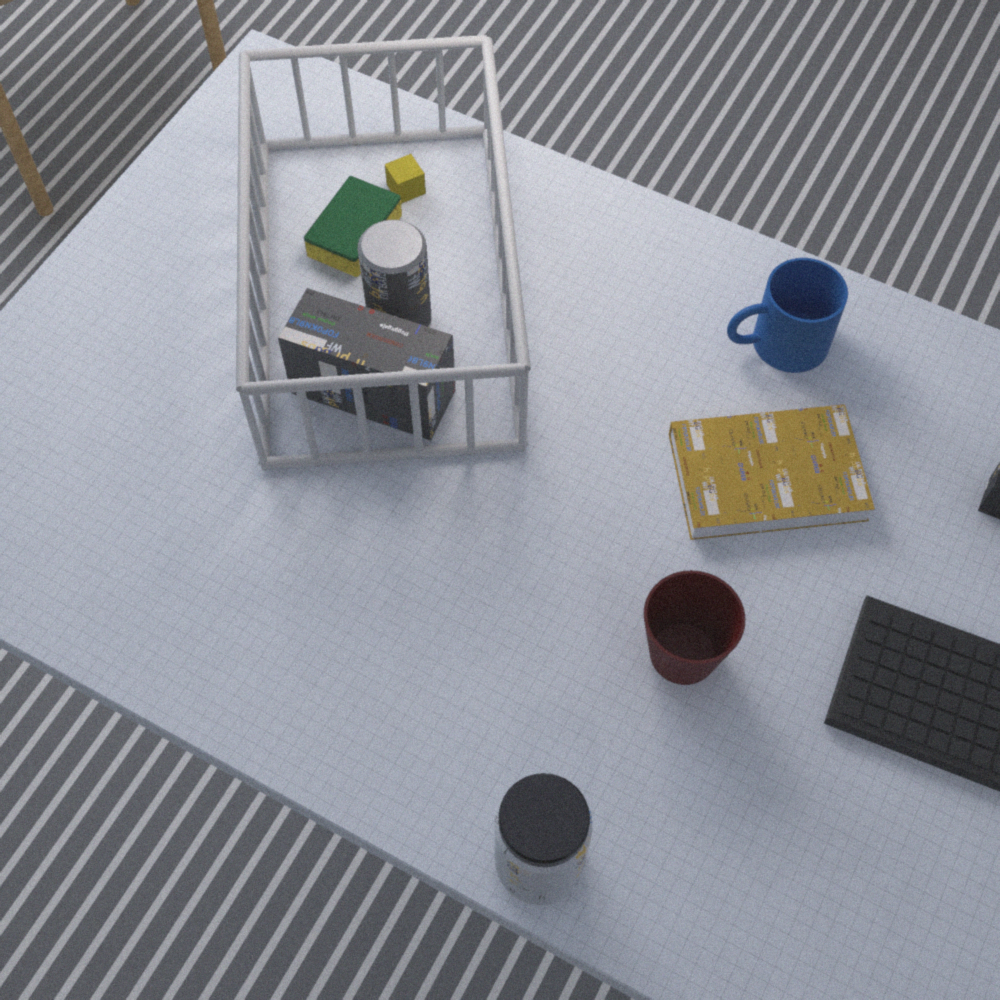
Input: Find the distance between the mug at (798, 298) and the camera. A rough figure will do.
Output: about 5 ft
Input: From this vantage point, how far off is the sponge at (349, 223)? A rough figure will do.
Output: about 5 ft
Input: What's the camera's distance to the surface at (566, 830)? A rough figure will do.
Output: about 3 ft
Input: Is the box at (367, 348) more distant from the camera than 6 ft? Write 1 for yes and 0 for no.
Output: 0
